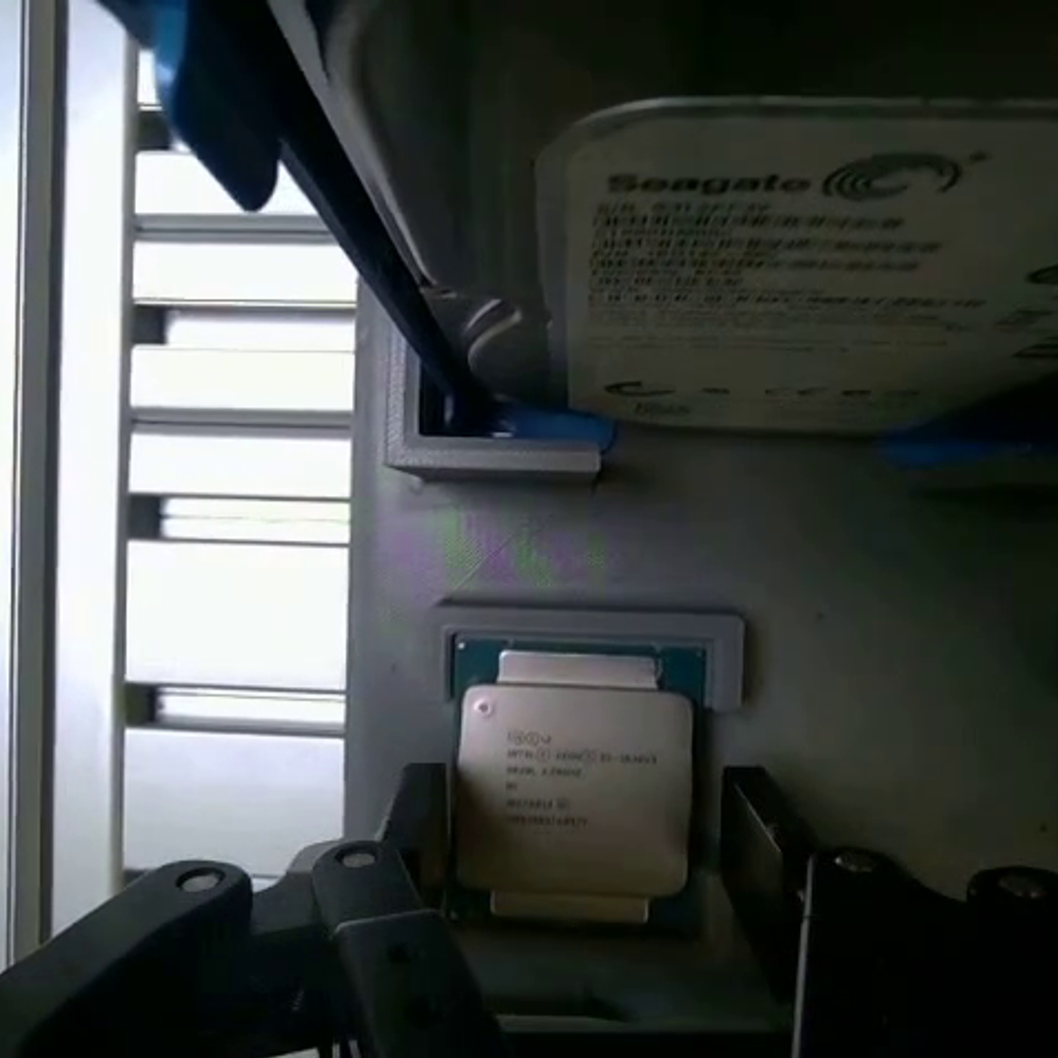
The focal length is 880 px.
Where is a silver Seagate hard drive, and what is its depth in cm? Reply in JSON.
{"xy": [872, 267], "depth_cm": 7.0}
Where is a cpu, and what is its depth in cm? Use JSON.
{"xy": [575, 777], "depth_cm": 15.3}
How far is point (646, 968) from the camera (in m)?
0.17
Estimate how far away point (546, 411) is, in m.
0.15
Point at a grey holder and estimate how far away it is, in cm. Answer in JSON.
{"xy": [719, 631], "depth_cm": 15.5}
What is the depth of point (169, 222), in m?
0.18
